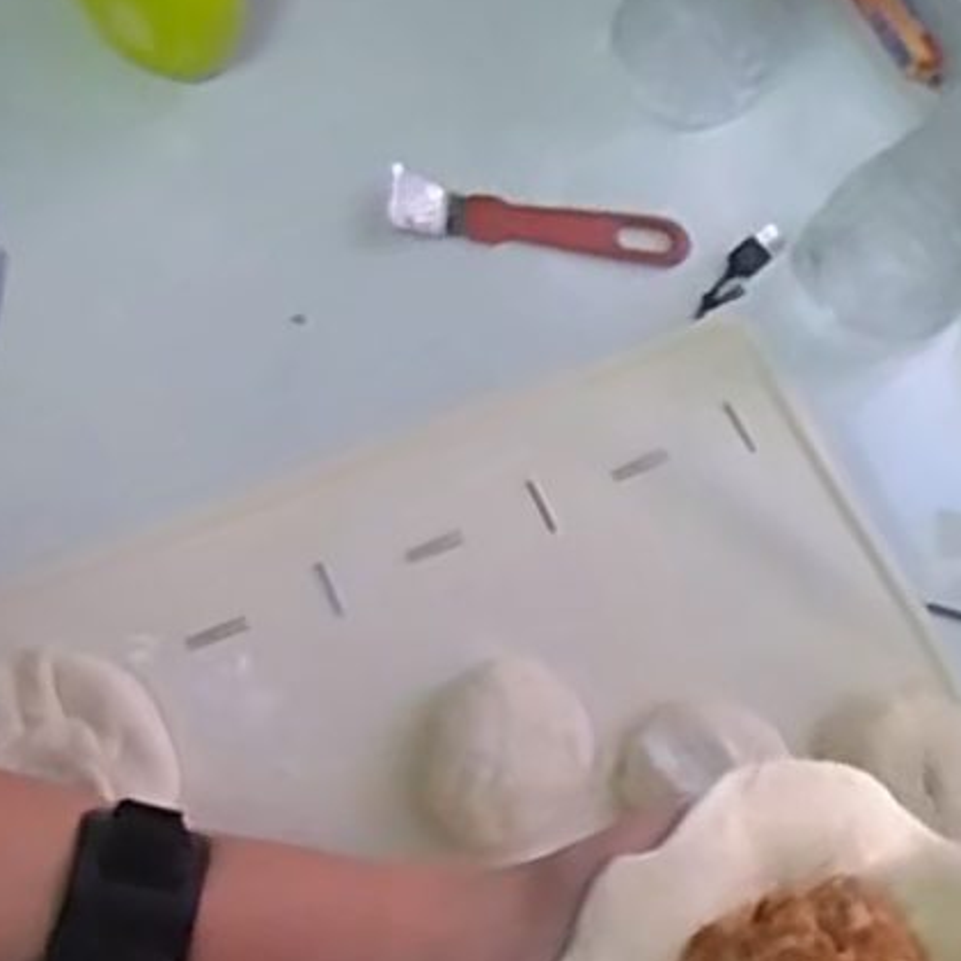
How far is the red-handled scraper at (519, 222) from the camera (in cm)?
65.7
